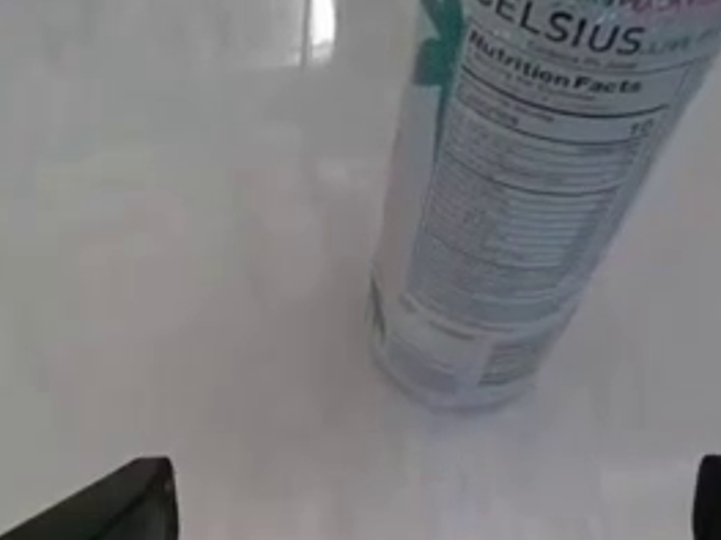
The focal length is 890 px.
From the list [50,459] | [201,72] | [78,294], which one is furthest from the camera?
[201,72]

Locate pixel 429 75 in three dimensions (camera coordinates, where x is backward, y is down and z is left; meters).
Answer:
(-0.171, -0.036, -0.013)

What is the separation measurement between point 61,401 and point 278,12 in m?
0.178

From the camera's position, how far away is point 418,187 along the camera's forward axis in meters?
0.193

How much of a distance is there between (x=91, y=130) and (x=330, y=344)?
0.117 metres

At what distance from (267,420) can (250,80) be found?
0.446ft

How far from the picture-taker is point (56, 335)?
0.875ft

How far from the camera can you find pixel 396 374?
260 millimetres

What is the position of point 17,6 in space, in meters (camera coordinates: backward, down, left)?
(-0.344, -0.099, 0.130)

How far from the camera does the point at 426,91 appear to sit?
0.570 ft

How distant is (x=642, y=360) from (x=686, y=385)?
0.050 ft

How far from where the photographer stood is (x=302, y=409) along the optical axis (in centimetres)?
25.9

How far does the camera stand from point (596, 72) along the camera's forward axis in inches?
5.87

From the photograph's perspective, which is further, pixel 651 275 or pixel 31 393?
pixel 651 275

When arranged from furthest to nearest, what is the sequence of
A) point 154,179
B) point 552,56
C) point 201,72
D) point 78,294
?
point 201,72, point 154,179, point 78,294, point 552,56

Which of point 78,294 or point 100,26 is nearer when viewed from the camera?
point 78,294

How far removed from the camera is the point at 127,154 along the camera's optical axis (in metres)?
0.308

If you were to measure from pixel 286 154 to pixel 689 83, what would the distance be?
0.177 metres

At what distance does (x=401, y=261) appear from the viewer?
21.7 cm

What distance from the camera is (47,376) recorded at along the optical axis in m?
0.259

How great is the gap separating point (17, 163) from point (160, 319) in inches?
3.14

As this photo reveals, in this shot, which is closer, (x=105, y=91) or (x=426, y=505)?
(x=426, y=505)

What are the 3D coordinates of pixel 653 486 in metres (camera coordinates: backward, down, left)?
(-0.254, 0.063, -0.086)
